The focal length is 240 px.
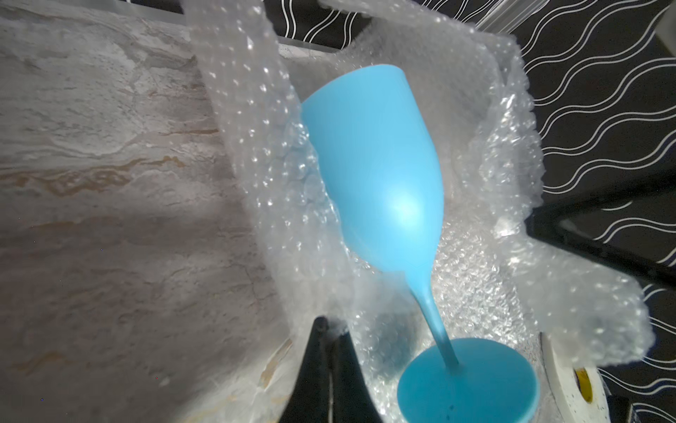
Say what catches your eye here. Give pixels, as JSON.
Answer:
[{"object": "opened wrap", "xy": [486, 146]}]

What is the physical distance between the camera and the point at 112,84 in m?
0.125

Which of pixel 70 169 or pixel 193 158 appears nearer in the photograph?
pixel 70 169

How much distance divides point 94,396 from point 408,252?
13.4cm

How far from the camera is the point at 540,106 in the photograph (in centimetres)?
36.9

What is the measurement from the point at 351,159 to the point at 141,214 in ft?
0.338

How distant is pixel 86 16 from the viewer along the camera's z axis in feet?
0.427

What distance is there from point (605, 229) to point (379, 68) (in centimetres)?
44.0

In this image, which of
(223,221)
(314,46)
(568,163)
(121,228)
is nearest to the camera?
(121,228)

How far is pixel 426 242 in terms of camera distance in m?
0.117

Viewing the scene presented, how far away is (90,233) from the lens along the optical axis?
0.101 meters

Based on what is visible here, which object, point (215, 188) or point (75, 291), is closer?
point (75, 291)

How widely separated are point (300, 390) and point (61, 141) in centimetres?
14.2

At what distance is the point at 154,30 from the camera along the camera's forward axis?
5.85 inches

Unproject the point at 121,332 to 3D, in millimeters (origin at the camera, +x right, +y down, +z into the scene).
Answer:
(-86, 50, 96)

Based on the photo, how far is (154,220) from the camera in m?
0.115

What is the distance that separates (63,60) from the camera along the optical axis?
0.117 meters

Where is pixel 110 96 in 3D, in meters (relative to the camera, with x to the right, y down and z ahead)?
(-0.116, -0.051, 0.123)
